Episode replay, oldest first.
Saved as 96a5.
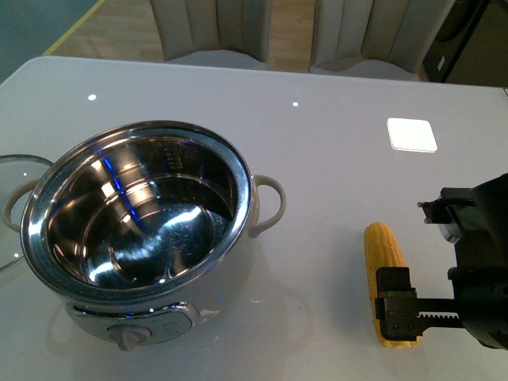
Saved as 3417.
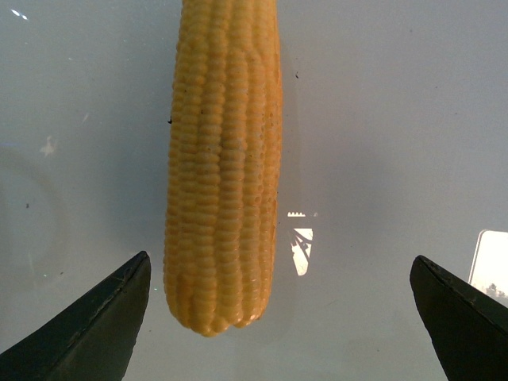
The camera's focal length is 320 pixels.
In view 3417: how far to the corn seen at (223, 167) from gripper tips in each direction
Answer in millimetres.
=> 19 to the left, 21 up, 28 forward
